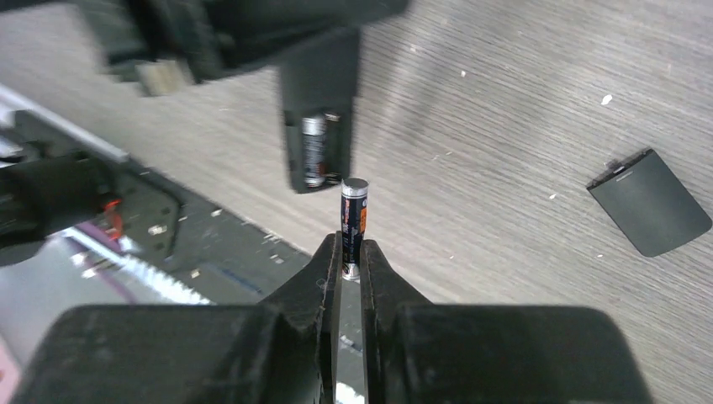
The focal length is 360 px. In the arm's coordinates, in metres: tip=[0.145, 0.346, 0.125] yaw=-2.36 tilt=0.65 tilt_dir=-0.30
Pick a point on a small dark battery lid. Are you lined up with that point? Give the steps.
Small dark battery lid: pixel (640, 193)
Going straight down, the gripper lands at: (409, 178)
Gap right in the image ~ 0.136 m
Gap up in the image ~ 0.005 m (measured in the arm's xy plane; from this camera angle, the point appears below the landing spot)
Image right, in the arm's axes = (cos(yaw), sin(yaw)) = (cos(-2.36), sin(-2.36)) = (-0.710, -0.704)
Image up, in the arm's axes = (-sin(yaw), cos(yaw)) = (0.704, -0.710)
Move = gap right * image right + gap up * image up = 0.136 * (-0.710, -0.704) + 0.005 * (0.704, -0.710) = (-0.093, -0.099) m
New position = tip + move = (0.145, 0.346) + (-0.093, -0.099) = (0.052, 0.247) m
Distance to move = sqrt((-0.093)**2 + (-0.099)**2) = 0.136 m
Lined up (within 0.02 m)? 0.136 >= 0.02, so no
